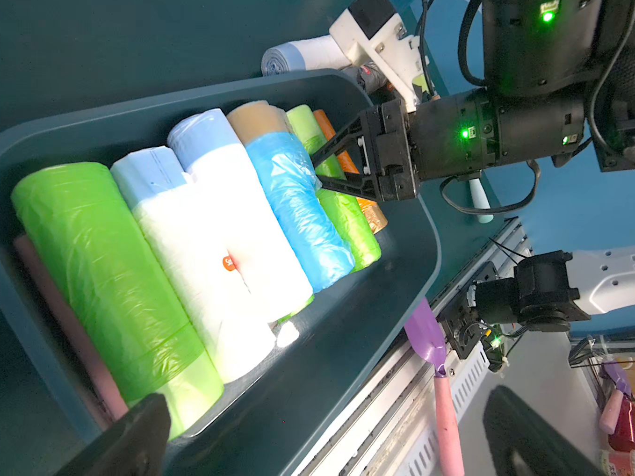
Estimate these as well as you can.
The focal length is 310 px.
Give the fingertip-relative position of the green roll at (75, 217), gripper frame.
A. 125 millimetres right, 17 millimetres up, 79 millimetres forward
B. 125 millimetres left, 17 millimetres up, 79 millimetres forward
B
